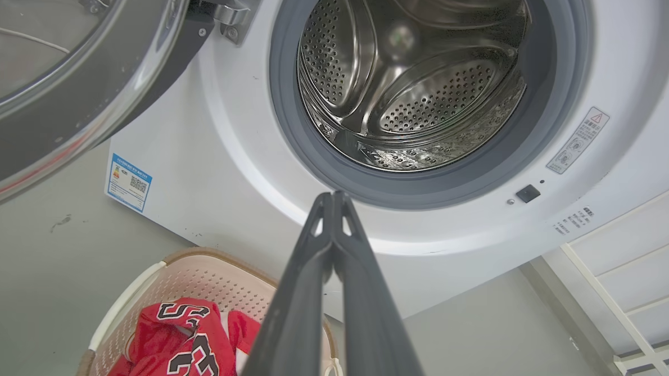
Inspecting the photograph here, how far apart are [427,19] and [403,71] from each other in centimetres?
12.1

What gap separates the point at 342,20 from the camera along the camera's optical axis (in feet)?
2.04

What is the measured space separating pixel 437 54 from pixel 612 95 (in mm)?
417

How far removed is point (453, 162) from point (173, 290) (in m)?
0.48

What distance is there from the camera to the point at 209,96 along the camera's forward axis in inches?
13.65

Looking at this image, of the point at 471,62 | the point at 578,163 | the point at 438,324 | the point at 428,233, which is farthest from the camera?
the point at 438,324

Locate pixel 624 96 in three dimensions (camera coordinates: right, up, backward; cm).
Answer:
(30.5, 9.7, -27.1)

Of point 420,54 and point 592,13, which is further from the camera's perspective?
point 420,54

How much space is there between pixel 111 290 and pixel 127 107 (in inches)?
16.82

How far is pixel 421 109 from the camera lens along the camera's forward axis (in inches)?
28.11

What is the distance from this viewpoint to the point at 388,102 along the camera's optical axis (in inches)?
28.37

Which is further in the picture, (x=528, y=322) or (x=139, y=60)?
(x=528, y=322)

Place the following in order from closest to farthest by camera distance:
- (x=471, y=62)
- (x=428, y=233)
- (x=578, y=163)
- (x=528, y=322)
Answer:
(x=578, y=163) < (x=428, y=233) < (x=471, y=62) < (x=528, y=322)

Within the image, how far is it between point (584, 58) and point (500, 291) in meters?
1.18

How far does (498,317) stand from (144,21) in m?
1.30

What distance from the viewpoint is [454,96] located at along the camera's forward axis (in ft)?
2.24

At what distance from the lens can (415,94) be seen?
695 millimetres

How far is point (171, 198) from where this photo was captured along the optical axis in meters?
0.47

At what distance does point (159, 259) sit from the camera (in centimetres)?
50.6

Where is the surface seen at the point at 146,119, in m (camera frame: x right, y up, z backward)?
(-0.259, 0.094, -0.377)

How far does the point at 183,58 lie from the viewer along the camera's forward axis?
264 mm

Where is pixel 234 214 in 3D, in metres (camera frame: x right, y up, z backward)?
(-0.166, -0.044, -0.461)

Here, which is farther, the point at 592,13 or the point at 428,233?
the point at 428,233
